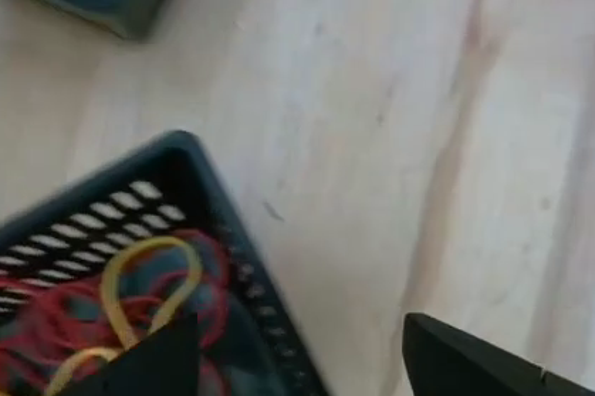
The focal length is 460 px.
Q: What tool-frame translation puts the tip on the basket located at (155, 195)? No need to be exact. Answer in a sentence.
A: The fingertips need to go 42 mm to the left, 22 mm up and 44 mm forward.
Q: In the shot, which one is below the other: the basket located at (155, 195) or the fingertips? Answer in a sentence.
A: In the shot, the fingertips are below the basket located at (155, 195).
